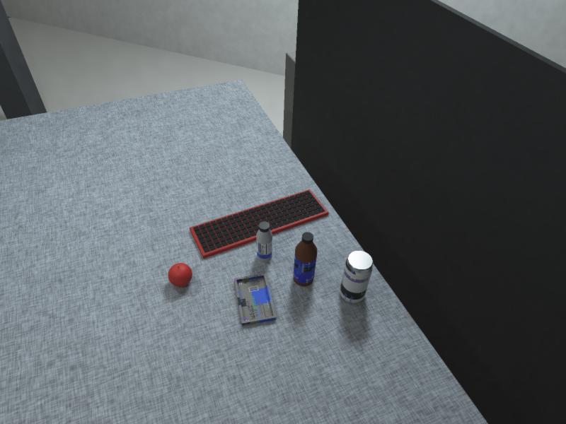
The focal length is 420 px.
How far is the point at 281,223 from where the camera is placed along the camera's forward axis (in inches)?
53.20

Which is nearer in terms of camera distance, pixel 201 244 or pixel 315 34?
pixel 201 244

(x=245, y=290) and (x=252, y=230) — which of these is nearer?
(x=245, y=290)

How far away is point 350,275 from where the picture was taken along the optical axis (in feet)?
3.58

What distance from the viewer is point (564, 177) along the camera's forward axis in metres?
0.94

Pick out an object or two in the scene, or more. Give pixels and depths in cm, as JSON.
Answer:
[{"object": "bottle", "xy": [305, 261], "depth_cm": 112.2}, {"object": "tray", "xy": [254, 299], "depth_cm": 116.2}, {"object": "keyboard", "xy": [249, 219], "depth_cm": 136.1}]

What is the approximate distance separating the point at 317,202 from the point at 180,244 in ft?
1.53

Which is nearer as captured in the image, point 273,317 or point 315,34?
point 273,317

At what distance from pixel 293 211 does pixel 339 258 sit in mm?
226

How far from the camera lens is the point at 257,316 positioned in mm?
1126

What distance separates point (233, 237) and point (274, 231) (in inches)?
5.11

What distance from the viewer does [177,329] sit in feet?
3.59

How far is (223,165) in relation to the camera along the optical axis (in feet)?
5.19

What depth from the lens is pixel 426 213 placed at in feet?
4.73

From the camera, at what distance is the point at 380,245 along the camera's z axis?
1.80 meters

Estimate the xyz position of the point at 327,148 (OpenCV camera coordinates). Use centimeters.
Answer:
(21.2, -30.7, 203.5)

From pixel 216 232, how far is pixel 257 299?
10.53 inches

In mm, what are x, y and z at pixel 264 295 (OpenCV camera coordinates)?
(-52, 230, 1174)
